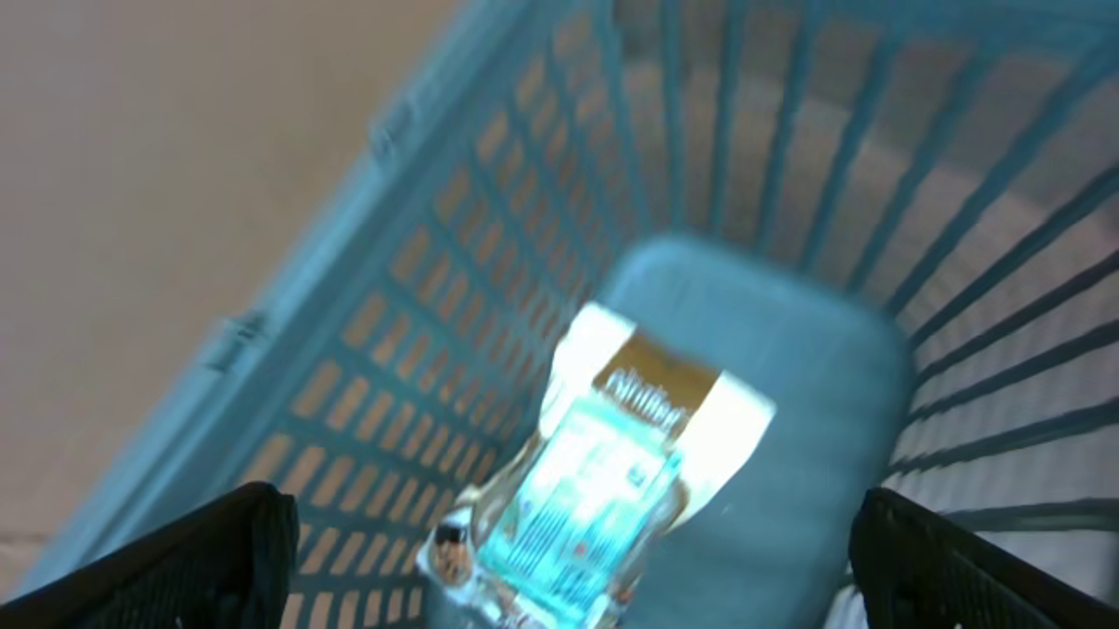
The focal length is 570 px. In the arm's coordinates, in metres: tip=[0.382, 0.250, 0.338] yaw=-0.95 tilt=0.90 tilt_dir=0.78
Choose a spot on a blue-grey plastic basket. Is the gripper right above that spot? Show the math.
Blue-grey plastic basket: at (806, 175)
Going straight down, the gripper lands at: (651, 559)
Gap right in the picture ≈ 0.108 m
Gap up in the picture ≈ 0.206 m
Picture right, in the arm's axes = (cos(yaw), sin(yaw)) = (cos(-0.95), sin(-0.95)) = (0.582, -0.813)
Picture up, in the arm's axes = (-sin(yaw), cos(yaw)) = (0.813, 0.582)
Move = gap right × picture right + gap up × picture up = 0.108 × (0.582, -0.813) + 0.206 × (0.813, 0.582) = (0.230, 0.032) m
Goal = tip + move = (0.382, 0.250) + (0.230, 0.032) = (0.612, 0.282) m
Length of the move = √(0.230² + 0.032²) = 0.232 m
Lined up (within 0.02 m)? 0.232 ≥ 0.02, so no
